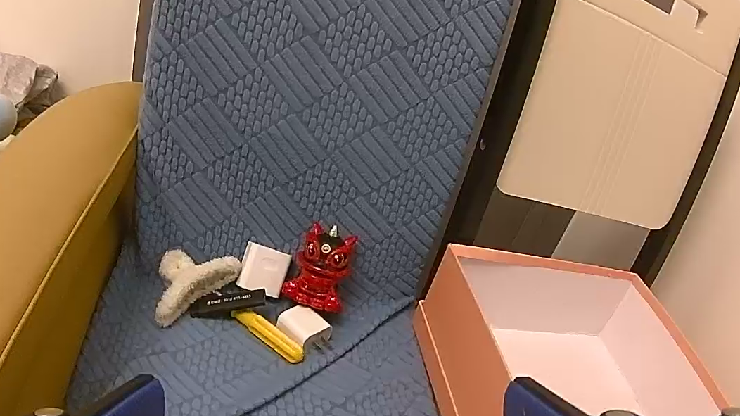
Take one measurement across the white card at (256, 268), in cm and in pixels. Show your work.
Real size ~ 5.5 cm
Edge pixels: (241, 263), (284, 277)
Size in the image = sqrt((284 - 241)**2 + (277 - 263)**2) = 45 px
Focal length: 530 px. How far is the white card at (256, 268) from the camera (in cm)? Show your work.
Distance from the camera = focal length * real size / size in the image = 530 * 5.5 / 45 = 64.8 cm
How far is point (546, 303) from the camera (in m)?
0.683
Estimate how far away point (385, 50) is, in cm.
53.4
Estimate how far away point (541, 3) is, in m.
0.492
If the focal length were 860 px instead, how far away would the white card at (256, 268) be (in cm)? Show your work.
Distance from the camera = focal length * real size / size in the image = 860 * 5.5 / 45 = 105.1 cm
